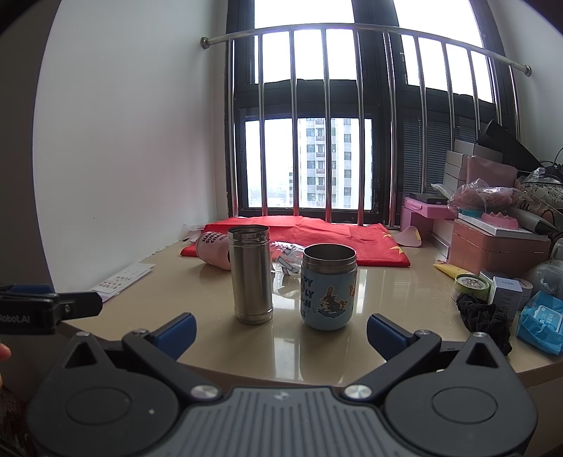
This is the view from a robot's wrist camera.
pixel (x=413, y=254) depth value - 28.0 inches
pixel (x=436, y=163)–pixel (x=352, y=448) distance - 45.4 inches
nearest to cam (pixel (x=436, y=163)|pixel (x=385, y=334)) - Pixel (x=385, y=334)
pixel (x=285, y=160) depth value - 41.6 inches
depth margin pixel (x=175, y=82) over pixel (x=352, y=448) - 28.1 inches
